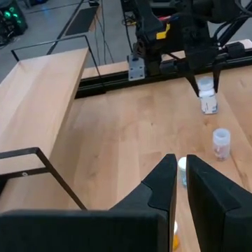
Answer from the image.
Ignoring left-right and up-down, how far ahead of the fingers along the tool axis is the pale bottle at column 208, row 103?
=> 424 mm
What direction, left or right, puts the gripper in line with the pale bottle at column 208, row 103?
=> right
